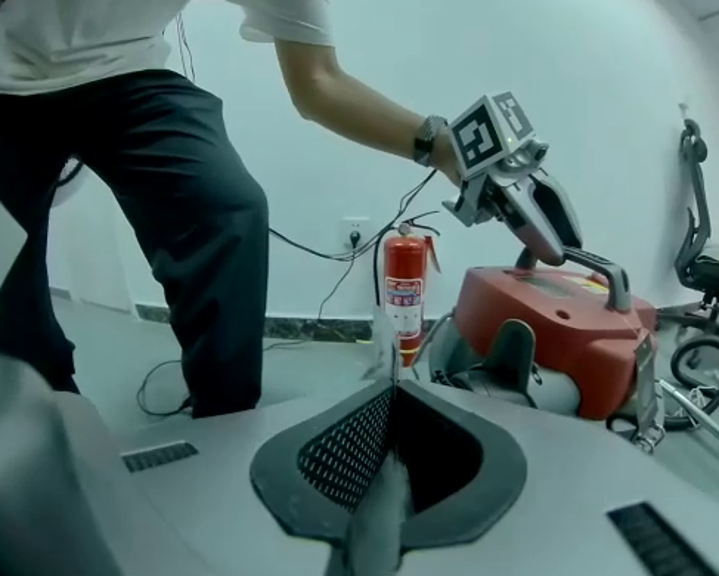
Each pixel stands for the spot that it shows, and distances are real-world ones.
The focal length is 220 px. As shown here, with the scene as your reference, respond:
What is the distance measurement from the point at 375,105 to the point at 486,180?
19.6 cm

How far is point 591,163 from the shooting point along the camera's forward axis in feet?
1.57

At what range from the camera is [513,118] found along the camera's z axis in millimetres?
162

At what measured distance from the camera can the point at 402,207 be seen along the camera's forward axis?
0.67 metres

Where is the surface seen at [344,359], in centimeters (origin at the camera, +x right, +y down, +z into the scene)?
(-5.3, 24.5, 75.7)

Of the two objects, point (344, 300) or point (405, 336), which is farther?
point (344, 300)

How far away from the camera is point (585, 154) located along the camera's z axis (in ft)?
1.55

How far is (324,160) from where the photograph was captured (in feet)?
2.12

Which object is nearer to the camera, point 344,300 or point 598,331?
point 598,331

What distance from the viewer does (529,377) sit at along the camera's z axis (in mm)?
123

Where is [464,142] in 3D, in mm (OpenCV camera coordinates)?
(115, -166, 203)

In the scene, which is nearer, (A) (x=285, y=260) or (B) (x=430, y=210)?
(B) (x=430, y=210)

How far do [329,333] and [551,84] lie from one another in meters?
1.23

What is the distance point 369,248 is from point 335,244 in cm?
11.5

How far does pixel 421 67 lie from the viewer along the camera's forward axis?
18.73 inches

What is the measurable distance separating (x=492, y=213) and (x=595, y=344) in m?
0.20

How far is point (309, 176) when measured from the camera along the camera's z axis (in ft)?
2.20

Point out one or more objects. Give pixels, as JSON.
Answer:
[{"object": "dust bag", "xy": [369, 539]}]
